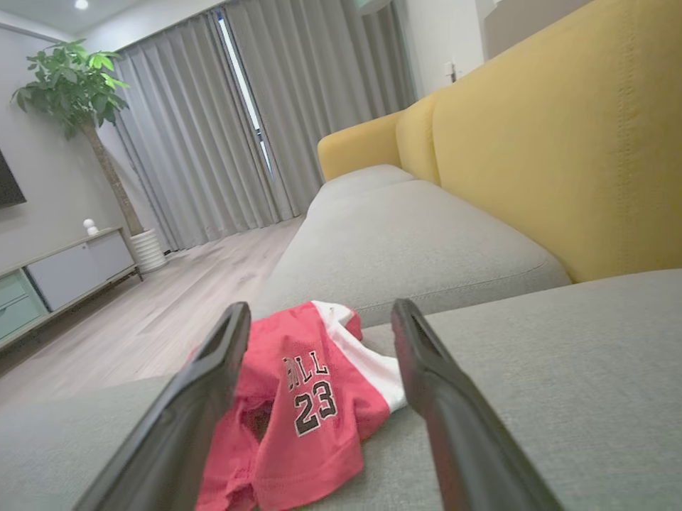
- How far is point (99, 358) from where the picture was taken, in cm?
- Close to 151 centimeters.
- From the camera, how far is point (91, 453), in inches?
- I'd estimate 12 inches.
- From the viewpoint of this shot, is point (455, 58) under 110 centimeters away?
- no
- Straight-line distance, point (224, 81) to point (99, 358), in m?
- 2.83 meters or so.
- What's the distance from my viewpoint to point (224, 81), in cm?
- 337 centimeters or so.
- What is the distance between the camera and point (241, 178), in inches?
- Approximately 142 inches.
